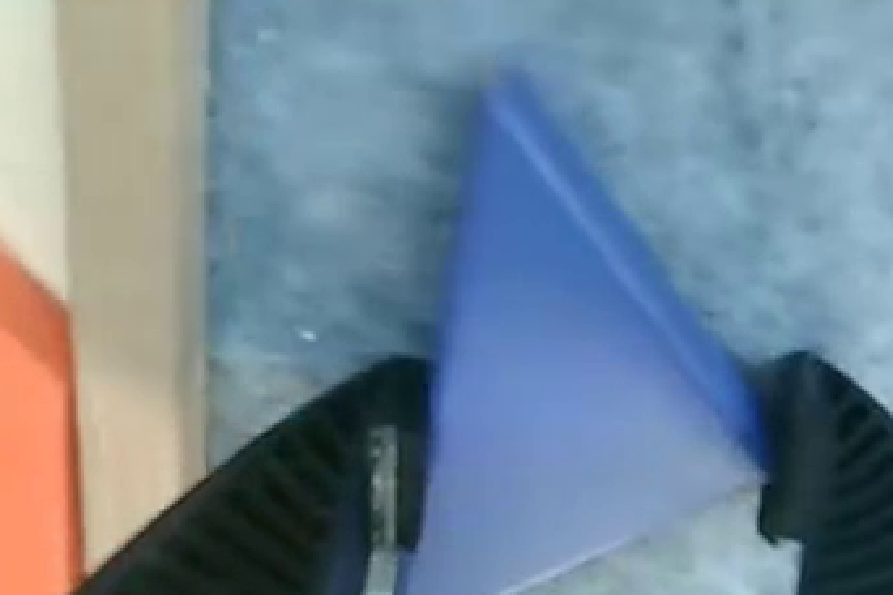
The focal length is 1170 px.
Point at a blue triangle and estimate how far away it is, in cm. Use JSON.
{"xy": [539, 306], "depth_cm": 10.3}
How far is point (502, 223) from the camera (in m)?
0.099
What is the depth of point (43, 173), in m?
0.107
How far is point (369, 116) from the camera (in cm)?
10.5
